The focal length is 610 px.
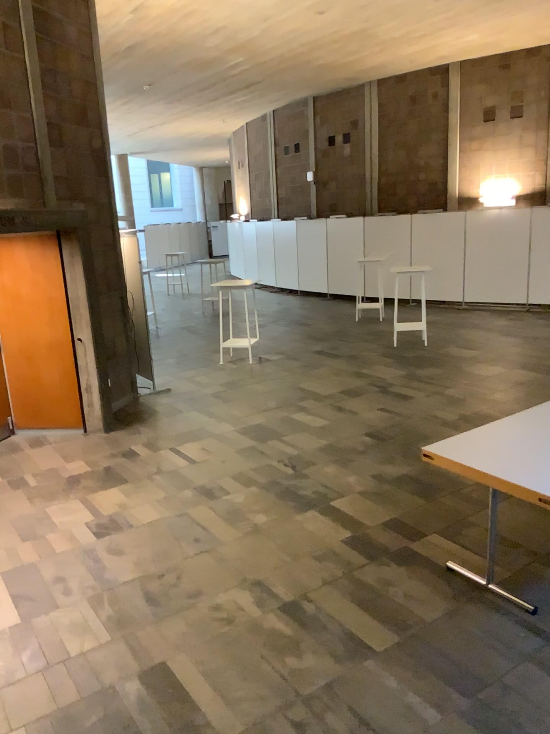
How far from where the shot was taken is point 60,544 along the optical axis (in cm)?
406

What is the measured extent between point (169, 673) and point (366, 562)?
1356mm

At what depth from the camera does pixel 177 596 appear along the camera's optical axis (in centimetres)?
345

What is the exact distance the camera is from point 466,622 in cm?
312

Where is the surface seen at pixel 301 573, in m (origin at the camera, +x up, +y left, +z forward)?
(-1.28, -0.16, 3.61)

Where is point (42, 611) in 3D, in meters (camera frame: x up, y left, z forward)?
(-1.40, 1.28, 3.37)

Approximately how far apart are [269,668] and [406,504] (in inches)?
71.0

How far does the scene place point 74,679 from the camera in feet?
9.42

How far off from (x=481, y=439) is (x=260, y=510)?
1.67 meters

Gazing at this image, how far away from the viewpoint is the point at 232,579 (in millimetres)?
3584

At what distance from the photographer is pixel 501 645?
9.66 feet

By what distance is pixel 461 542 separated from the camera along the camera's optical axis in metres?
3.83

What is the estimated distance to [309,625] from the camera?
3.16 meters

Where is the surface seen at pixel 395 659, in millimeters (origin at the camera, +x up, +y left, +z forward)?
(-1431, -579, 2891)

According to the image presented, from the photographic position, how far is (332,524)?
4145 millimetres
